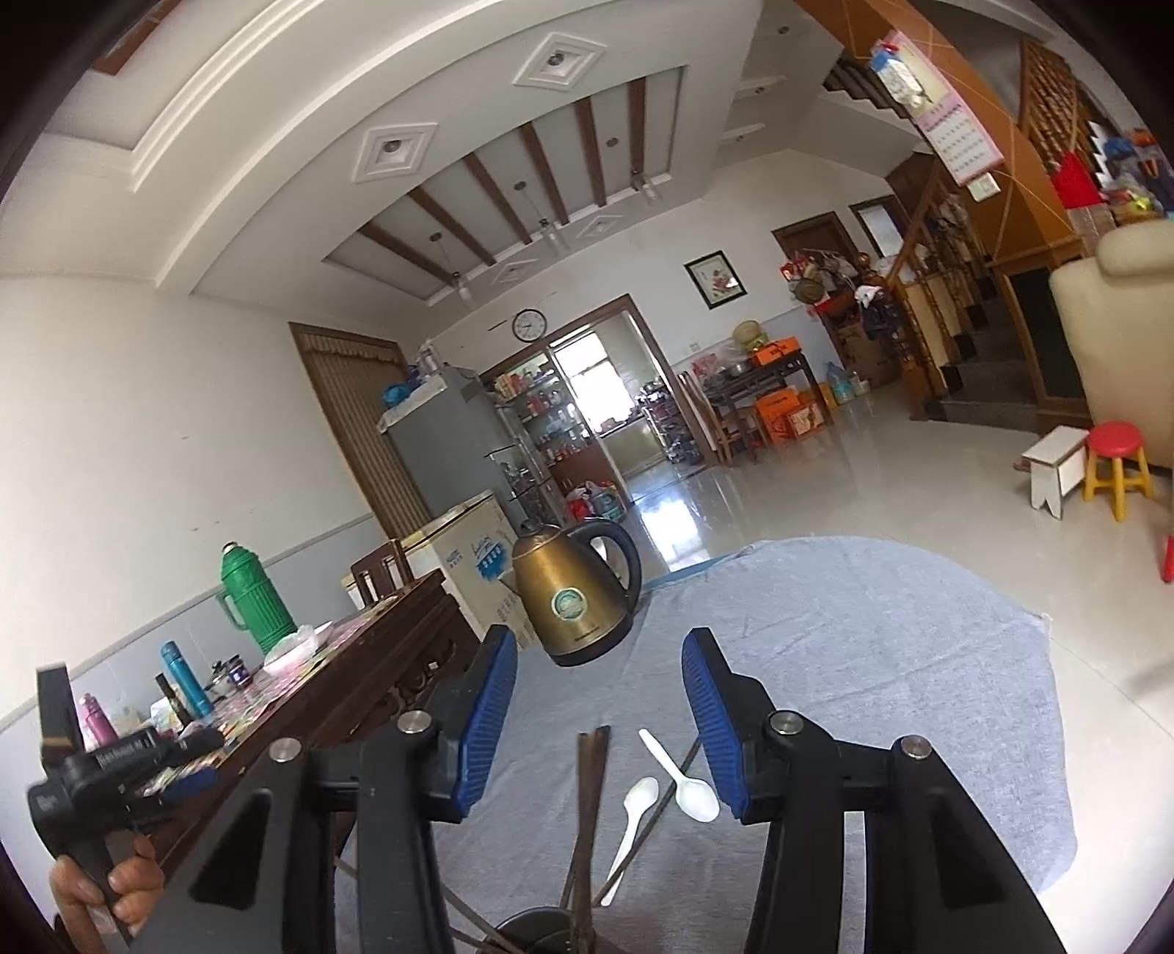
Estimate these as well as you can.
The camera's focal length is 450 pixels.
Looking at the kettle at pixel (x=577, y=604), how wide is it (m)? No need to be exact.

0.20 meters

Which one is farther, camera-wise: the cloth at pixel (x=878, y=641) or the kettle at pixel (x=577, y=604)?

the kettle

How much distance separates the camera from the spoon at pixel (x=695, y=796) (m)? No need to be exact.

0.32 meters

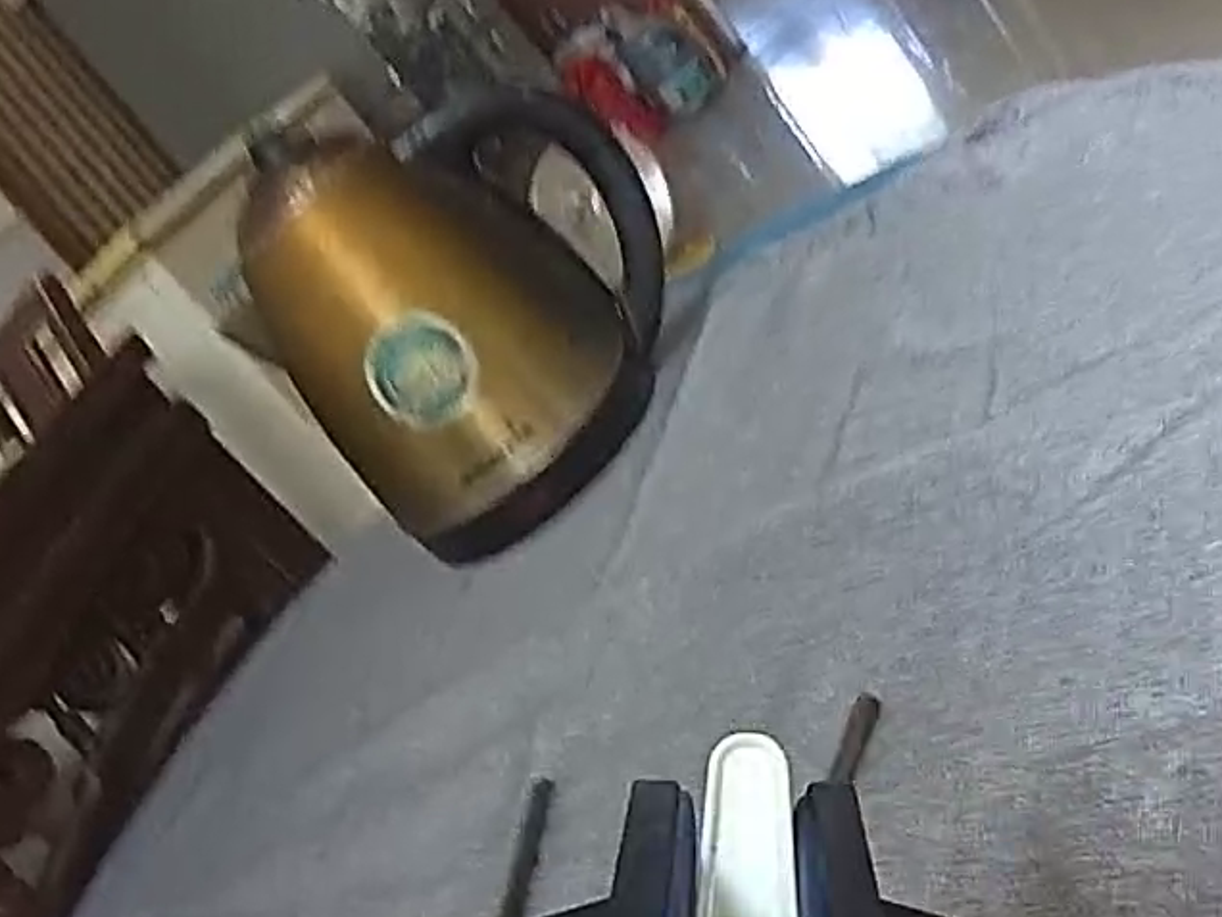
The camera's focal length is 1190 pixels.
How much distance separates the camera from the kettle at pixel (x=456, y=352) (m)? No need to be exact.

0.53 meters

